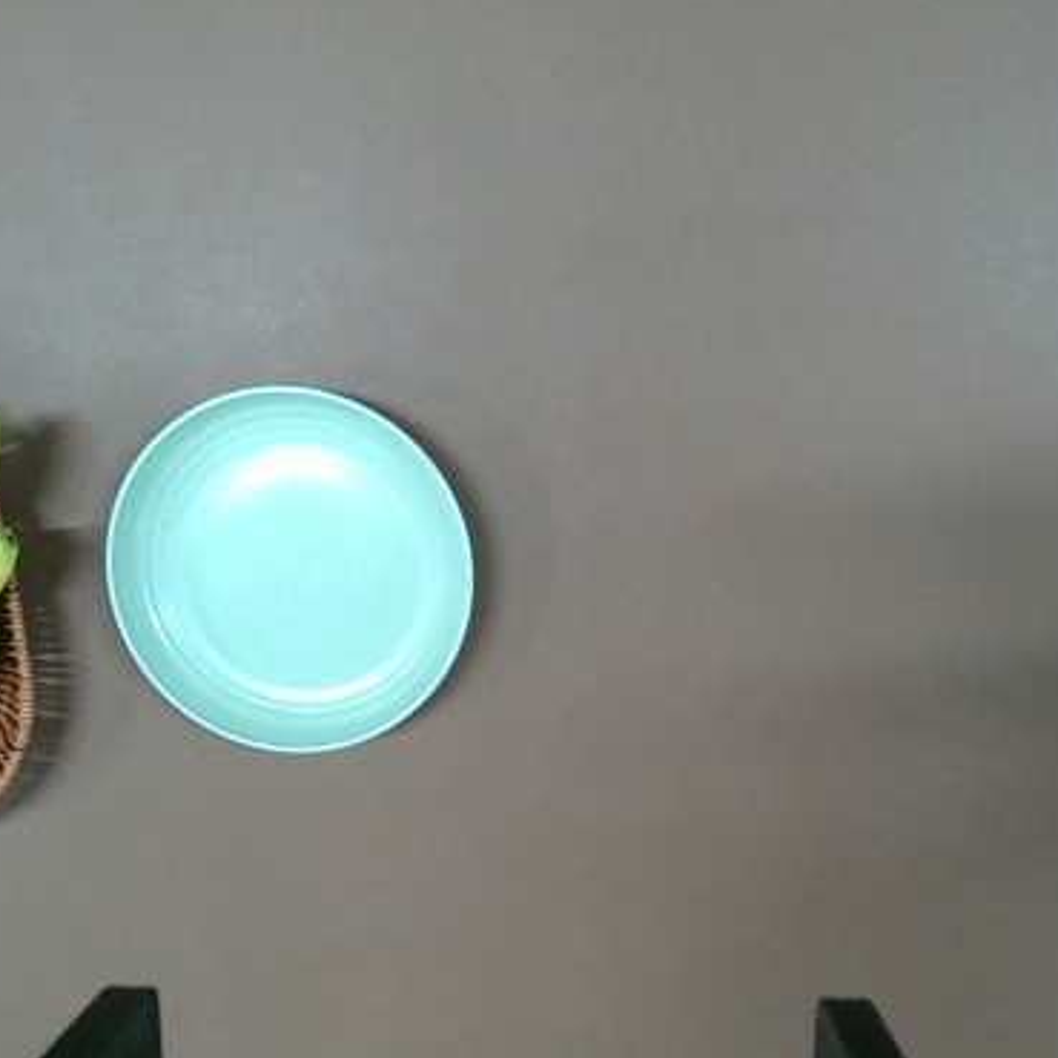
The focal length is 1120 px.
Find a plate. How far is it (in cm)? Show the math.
Position in the image: (285, 549)
Opposite edges: (107, 569), (471, 569)
Size in the image = 471 - 107 = 364 px
Physical size ≈ 19.7 cm
Depth = focal length · physical size / size in the image = 1120 · 19.7 / 364 = 60.6 cm
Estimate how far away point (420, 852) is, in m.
0.656
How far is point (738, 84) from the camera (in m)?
0.557
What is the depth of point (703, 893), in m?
0.656
